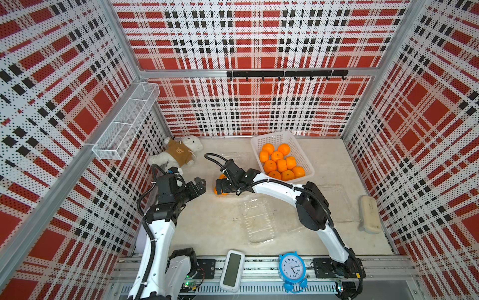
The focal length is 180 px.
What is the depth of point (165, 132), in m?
1.188
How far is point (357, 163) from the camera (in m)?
1.141
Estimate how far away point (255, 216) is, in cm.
89.3
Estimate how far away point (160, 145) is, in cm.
115.2
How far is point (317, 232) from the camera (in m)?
0.584
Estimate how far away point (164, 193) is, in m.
0.577
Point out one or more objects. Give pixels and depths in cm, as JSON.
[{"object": "white digital timer", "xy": [234, 263], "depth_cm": 72.3}, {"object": "blue alarm clock", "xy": [292, 267], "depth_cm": 72.6}]
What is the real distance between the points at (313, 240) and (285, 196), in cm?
41.3
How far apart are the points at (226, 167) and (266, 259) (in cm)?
43.5
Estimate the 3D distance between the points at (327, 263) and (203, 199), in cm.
64.0
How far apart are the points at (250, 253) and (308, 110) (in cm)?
86.0
